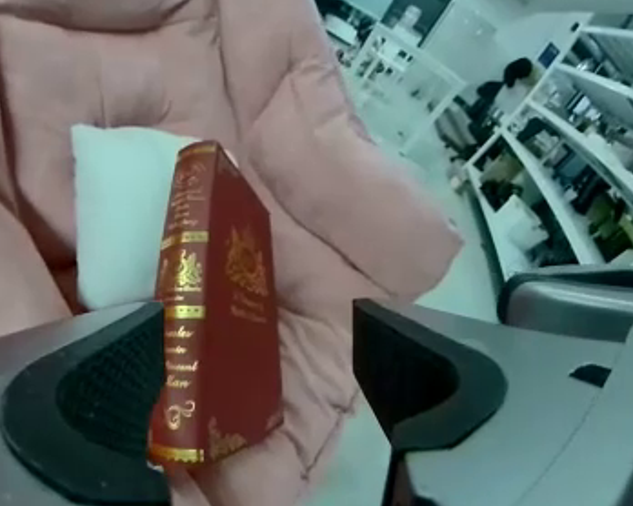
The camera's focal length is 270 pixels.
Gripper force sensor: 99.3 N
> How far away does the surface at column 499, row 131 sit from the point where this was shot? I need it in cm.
around 233.4 centimetres
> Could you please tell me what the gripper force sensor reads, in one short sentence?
The gripper force sensor reads 99.3 N.
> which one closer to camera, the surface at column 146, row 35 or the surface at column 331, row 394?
the surface at column 146, row 35
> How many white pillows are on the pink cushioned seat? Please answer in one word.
One
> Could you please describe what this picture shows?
A dark red object shaped like a thick book, with gold decoration, stands beside a white pillow on a pink cushioned seat, with gripper jaws in the foreground and white shelves in the background.
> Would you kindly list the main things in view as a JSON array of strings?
["red and gold book", "white pillow", "pink cushioned seat", "gripper jaws", "white shelves"]
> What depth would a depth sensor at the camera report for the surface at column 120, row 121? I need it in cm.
around 25.9 centimetres
